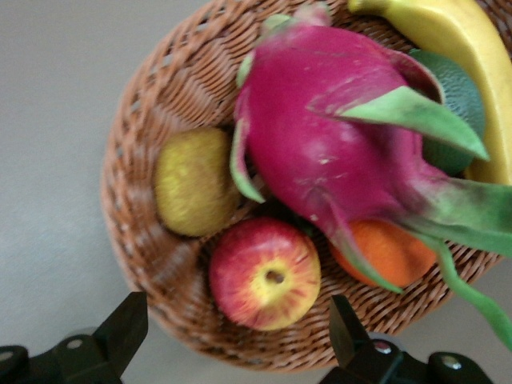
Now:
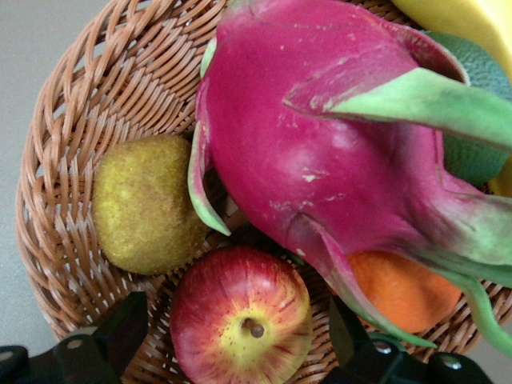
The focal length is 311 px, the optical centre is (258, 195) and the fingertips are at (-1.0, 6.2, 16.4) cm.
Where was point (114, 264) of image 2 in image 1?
[168, 226]
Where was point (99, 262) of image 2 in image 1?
[155, 225]
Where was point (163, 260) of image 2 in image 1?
[207, 224]
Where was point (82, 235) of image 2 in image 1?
[146, 203]
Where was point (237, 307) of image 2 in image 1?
[264, 260]
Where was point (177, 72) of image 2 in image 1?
[217, 78]
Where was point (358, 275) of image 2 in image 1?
[356, 240]
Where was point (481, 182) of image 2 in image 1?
[455, 171]
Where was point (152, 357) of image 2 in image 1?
[195, 298]
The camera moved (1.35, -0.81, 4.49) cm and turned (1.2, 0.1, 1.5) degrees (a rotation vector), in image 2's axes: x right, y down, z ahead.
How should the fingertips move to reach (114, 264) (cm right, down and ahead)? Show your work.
In image 1: (168, 226)
Lens distortion: small
Corrected for the turn = (168, 226) rotated by (-1.2, -0.1, -1.5) degrees = (168, 235)
Shift in x = 168 - 114 = 54 px
Pixels from centre = 168 - 258 = -90 px
Depth = (focal length · move right - pixels from centre · move ahead) / shift = (311 · 1.35 - (-90) · 4.49) / 54 = (419.85 - (-404.1)) / 54 = 823.95 / 54 = 15.3 cm
Right of the camera = (x - centre x) · depth / focal length = (114 - 258) · 15.3 / 311 = -7.1 cm
Down from the camera = (y - centre y) · depth / focal length = (264 - 195) · 15.3 / 311 = 3.4 cm
From the fingertips = (right, down, depth) - fingertips = (-7.1, 3.4, 15.3) - (-1.0, 6.2, 16.4) = (-6.1, -2.8, -1.1) cm
If I closed now, would that point be between the fingertips? no
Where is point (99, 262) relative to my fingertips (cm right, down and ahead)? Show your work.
In image 1: (155, 225)
Lens distortion: small
Corrected for the turn = (155, 225) rotated by (-1.2, -0.1, -1.5) degrees = (155, 234)
Shift in x = 155 - 99 = 56 px
Pixels from centre = 155 - 258 = -103 px
Depth = (focal length · move right - pixels from centre · move ahead) / shift = (311 · 1.35 - (-103) · 4.49) / 56 = (419.85 - (-462.47)) / 56 = 882.32 / 56 = 15.8 cm
Right of the camera = (x - centre x) · depth / focal length = (99 - 258) · 15.8 / 311 = -8.1 cm
Down from the camera = (y - centre y) · depth / focal length = (262 - 195) · 15.8 / 311 = 3.4 cm
From the fingertips = (right, down, depth) - fingertips = (-8.1, 3.4, 15.8) - (-1.0, 6.2, 16.4) = (-7.1, -2.8, -0.6) cm
If I closed now, would that point be between the fingertips? no
